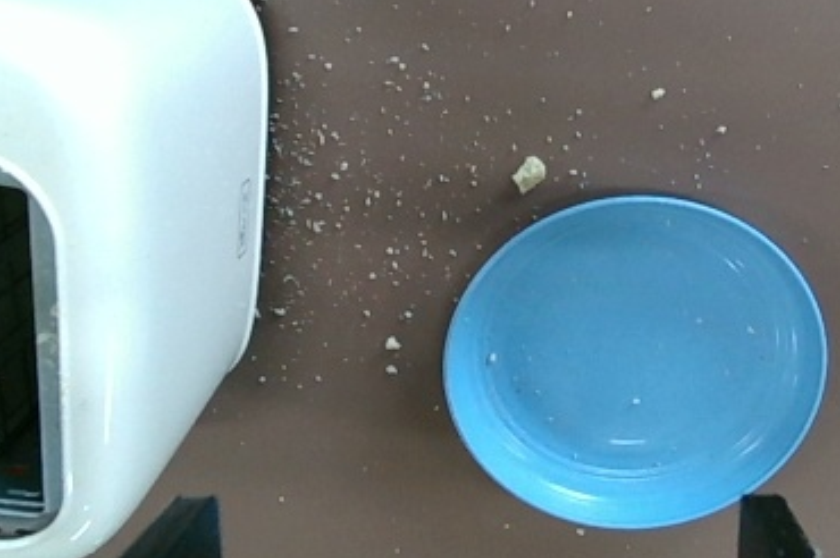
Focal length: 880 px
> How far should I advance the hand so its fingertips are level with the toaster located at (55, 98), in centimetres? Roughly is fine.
About 11 cm along the axis.
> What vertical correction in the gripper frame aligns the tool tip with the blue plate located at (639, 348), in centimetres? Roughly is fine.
Move 5 cm down.
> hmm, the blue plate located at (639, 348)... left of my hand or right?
It's right for the blue plate located at (639, 348).
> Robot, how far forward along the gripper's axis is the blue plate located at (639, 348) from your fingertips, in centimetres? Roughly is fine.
About 30 cm, forward only.
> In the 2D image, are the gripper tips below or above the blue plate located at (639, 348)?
The gripper tips appear below the blue plate located at (639, 348) in the 2D image.
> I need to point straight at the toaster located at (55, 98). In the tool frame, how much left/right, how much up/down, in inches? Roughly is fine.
It's 5 in left and 3 in up.
